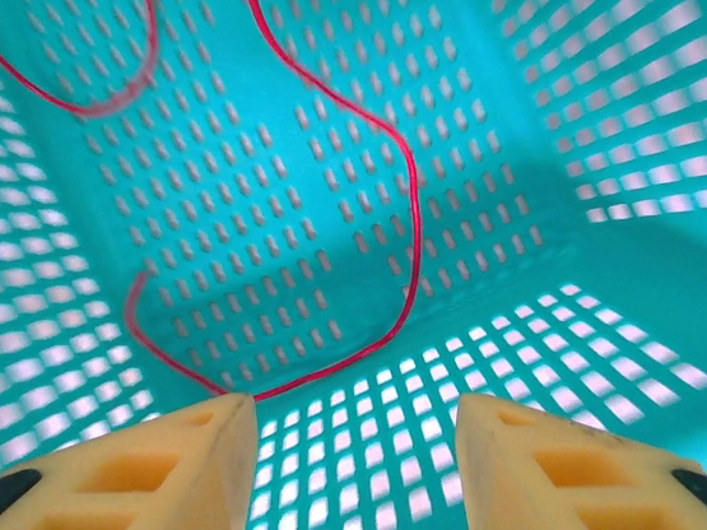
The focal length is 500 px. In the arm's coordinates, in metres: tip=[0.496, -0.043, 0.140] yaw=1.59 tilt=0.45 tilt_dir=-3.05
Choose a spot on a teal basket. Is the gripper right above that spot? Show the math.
Teal basket: at (562, 65)
Where the gripper would land: (365, 309)
Offset right in the picture ≈ 0.075 m
Offset up in the picture ≈ 0.097 m
Picture right, in the arm's axes = (cos(yaw), sin(yaw)) = (cos(1.59), sin(1.59)) = (-0.019, 1.000)
Picture up, in the arm's axes = (-sin(yaw), cos(yaw)) = (-1.000, -0.019)
Move = offset right × picture right + offset up × picture up = 0.075 × (-0.019, 1.000) + 0.097 × (-1.000, -0.019) = (-0.098, 0.073) m
Target = tip + move = (0.496, -0.043) + (-0.098, 0.073) = (0.398, 0.030) m
Distance to move = √((-0.098)² + 0.073²) = 0.122 m
Lined up (within 0.02 m)? 0.122 ≥ 0.02, so no
